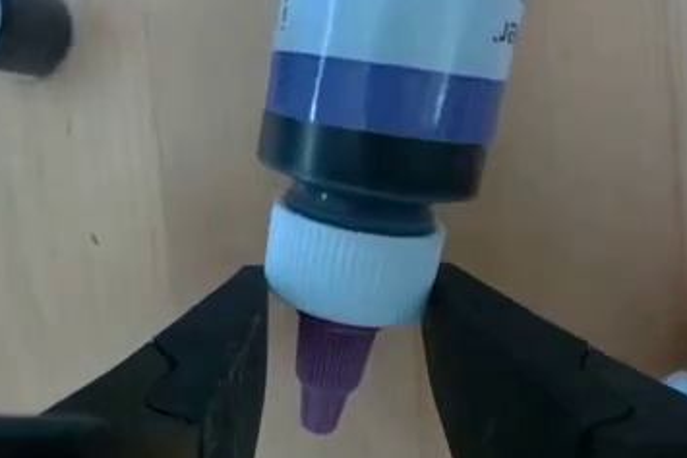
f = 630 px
- Need depth of the food coloring bottle located at (413, 4) from the camera. Answer in inches. Just the number.
= 3
- Horizontal and vertical move so the jaws point at the food coloring bottle located at (413, 4) (inches)?
= right by 0, up by 2
